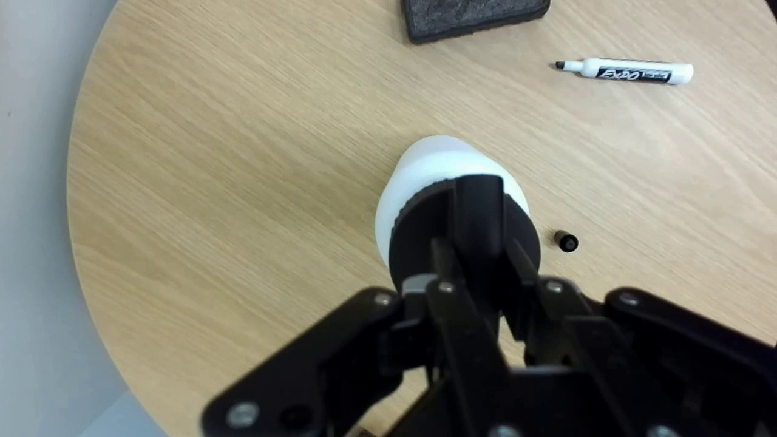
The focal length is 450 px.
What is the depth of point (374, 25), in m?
0.42
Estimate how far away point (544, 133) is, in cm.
43.1
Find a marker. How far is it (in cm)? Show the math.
Pixel: (629, 71)
Endpoints: (555, 65), (693, 75)
Apparent size = √((693 - 555)² + (75 - 65)²) = 138 px
Physical size ≈ 11.9 cm
Distance = focal length · physical size / apparent size = 450 · 11.9 / 138 = 38.8 cm
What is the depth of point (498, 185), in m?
0.16
